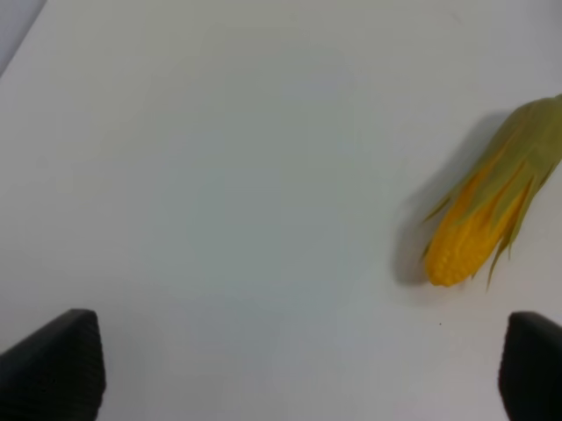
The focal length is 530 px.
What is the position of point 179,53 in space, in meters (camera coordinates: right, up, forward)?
(-0.085, 0.131, 0.454)

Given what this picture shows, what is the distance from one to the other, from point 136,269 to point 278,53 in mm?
216

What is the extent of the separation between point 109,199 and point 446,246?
0.239 m

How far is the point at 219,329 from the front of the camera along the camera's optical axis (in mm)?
354

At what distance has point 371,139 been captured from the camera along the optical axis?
41.6 centimetres

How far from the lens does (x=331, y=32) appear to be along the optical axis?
46.4 centimetres

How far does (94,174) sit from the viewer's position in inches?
15.91

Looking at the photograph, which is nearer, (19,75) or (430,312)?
(430,312)

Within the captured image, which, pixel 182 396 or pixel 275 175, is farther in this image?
pixel 275 175

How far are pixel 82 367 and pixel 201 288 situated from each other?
0.259m

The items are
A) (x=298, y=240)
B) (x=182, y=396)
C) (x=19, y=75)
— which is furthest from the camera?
(x=19, y=75)

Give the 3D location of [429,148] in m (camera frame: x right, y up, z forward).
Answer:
(0.115, 0.045, 0.412)

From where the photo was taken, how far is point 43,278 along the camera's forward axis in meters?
0.370

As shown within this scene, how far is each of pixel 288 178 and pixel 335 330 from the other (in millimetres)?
118

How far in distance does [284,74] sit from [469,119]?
15.2cm

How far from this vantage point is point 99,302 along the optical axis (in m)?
0.362

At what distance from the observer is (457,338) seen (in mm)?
355

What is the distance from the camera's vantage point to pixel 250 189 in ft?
1.310

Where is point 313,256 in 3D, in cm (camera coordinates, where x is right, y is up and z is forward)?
(2.4, -3.5, 37.8)

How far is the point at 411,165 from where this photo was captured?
407mm

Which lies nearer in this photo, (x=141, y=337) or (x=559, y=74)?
(x=141, y=337)

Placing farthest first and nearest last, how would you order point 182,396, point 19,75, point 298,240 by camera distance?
point 19,75
point 298,240
point 182,396

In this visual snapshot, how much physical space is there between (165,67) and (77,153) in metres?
0.102
